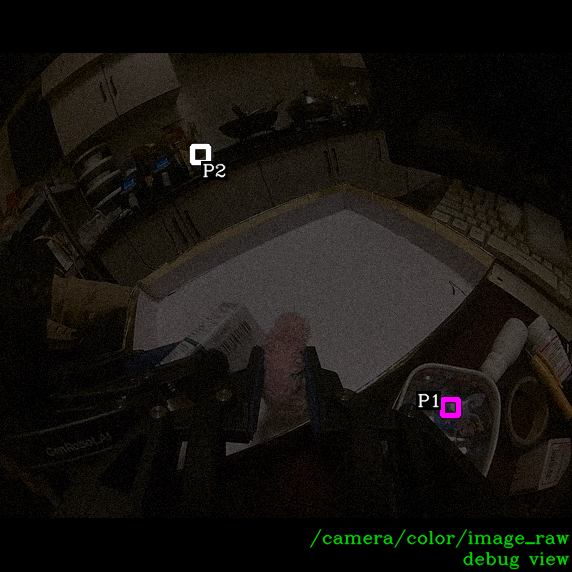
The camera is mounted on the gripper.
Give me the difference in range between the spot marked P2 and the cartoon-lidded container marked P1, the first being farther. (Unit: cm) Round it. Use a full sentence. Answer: The additional distance from the camera to the spot marked P2, beyond the cartoon-lidded container marked P1, is 81 cm.
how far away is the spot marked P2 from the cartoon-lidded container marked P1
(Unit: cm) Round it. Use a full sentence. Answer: The straight-line distance between the cartoon-lidded container marked P1 and the spot marked P2 is 123 cm.
